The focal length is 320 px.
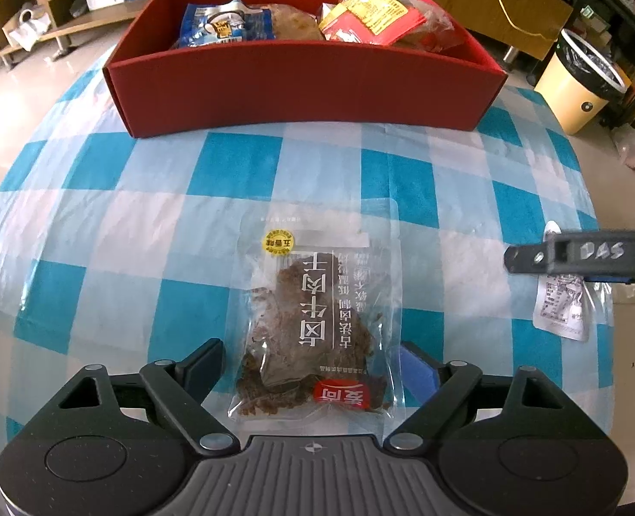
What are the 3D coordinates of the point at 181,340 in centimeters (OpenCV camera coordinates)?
(-7.2, 4.3, 15.5)

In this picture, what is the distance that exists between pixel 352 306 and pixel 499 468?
0.371 feet

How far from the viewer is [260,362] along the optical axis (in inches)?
5.57

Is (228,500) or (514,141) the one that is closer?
(228,500)

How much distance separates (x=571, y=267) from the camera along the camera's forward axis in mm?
120

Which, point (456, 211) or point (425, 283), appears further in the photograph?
point (456, 211)

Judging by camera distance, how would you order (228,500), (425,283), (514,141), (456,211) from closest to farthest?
(228,500), (425,283), (456,211), (514,141)

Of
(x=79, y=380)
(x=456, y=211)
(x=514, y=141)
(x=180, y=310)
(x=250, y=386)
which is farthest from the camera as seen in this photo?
(x=514, y=141)

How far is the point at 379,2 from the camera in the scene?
176 mm

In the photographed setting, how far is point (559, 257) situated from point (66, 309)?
10.84 inches

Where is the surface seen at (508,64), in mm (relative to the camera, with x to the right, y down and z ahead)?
(641, -658, 798)

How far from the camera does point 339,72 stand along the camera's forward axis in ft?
0.585

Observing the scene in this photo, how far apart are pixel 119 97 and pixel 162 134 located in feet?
0.153

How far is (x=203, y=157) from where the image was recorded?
200 millimetres

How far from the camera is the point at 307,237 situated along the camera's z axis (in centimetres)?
17.5

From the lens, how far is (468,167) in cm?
22.7

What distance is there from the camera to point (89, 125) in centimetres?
20.6

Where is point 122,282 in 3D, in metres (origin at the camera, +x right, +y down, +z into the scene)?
(-0.112, 0.013, 0.162)

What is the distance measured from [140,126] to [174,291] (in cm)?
12.3

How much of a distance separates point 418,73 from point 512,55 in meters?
0.982

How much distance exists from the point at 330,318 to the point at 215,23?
0.207m

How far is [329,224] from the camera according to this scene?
0.611ft
